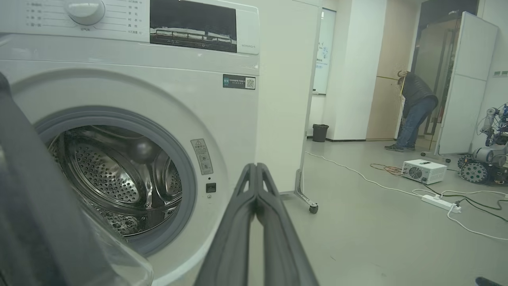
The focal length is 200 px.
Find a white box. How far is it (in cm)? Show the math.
Position in the image: (424, 171)
Endpoints: (402, 166), (443, 177)
Size in the image = √((443 − 402)² + (177 − 166)²) = 42 px
Actual size ≈ 38.0 cm
Distance = focal length × actual size ÷ size in the image = 200 × 38.0 ÷ 42 = 181.0 cm
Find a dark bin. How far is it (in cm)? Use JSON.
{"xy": [320, 132], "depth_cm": 327.9}
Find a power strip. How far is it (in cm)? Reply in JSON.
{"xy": [436, 202], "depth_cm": 137.7}
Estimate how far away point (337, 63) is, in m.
3.085
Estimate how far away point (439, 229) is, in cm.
107.5
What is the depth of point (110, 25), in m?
0.287
